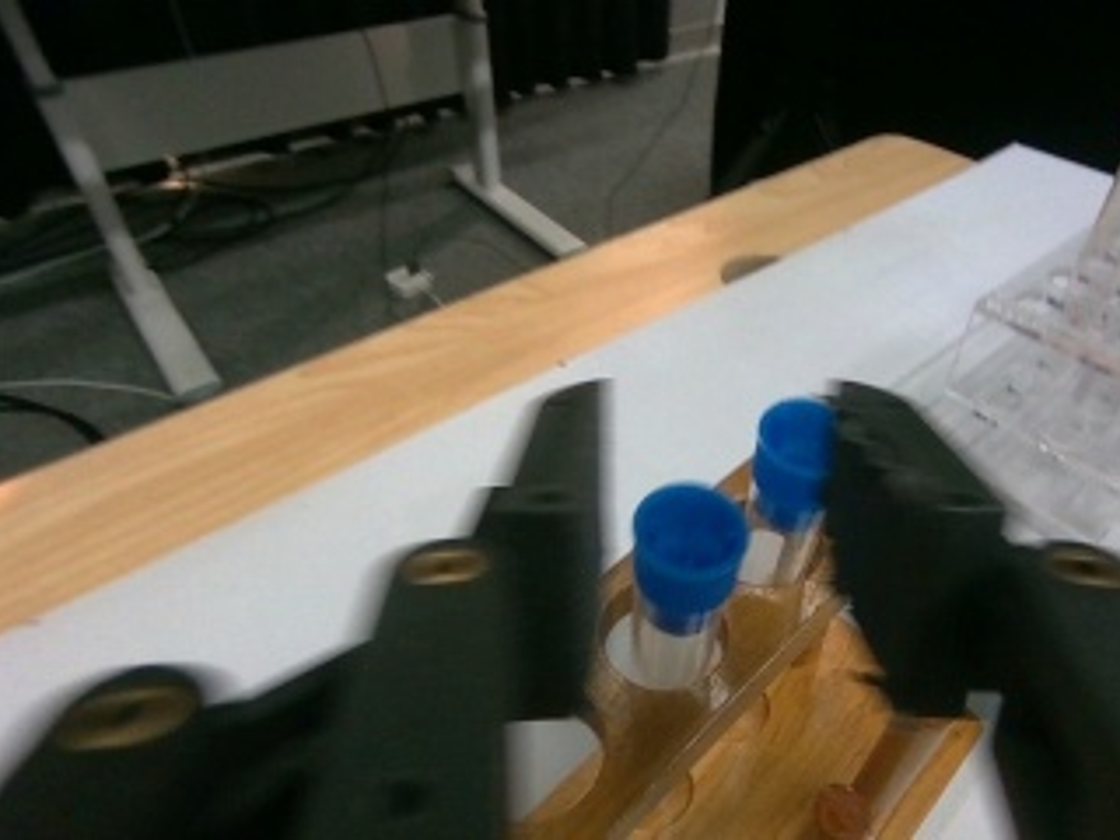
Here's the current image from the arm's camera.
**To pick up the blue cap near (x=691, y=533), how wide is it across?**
Around 0.012 metres.

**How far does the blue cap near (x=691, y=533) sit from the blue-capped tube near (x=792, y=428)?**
Around 0.025 metres.

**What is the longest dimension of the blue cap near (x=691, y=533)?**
Around 0.018 metres.

